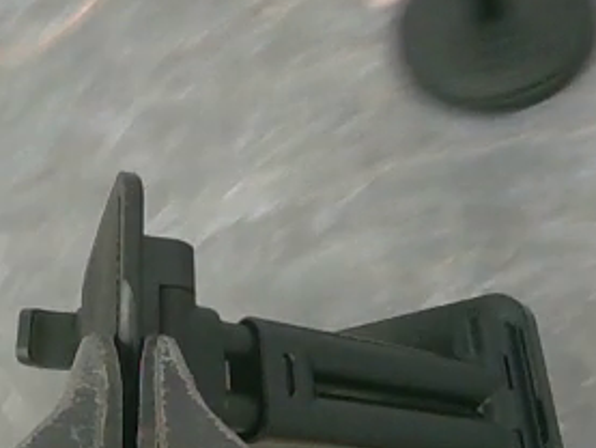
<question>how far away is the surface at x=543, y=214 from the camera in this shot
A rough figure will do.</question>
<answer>18 inches or so.</answer>
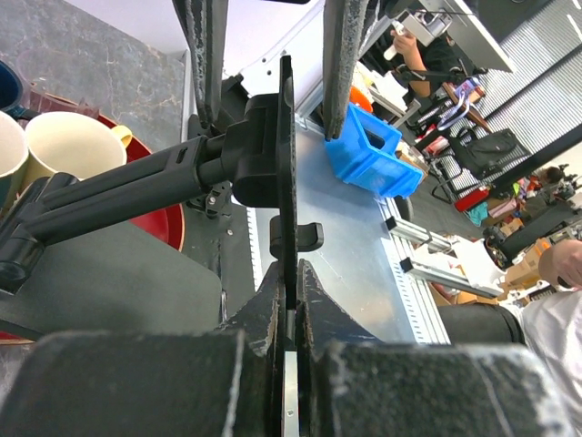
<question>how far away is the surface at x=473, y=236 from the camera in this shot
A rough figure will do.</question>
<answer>149 inches or so.</answer>
